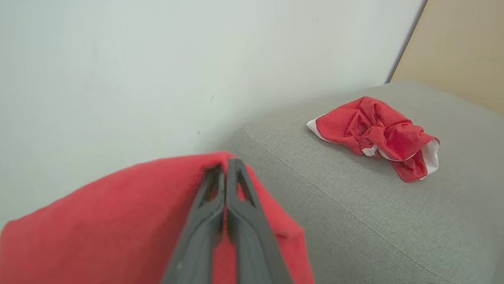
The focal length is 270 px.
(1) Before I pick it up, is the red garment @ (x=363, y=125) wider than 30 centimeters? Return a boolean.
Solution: false
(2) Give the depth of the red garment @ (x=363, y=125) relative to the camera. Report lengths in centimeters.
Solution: 54.6
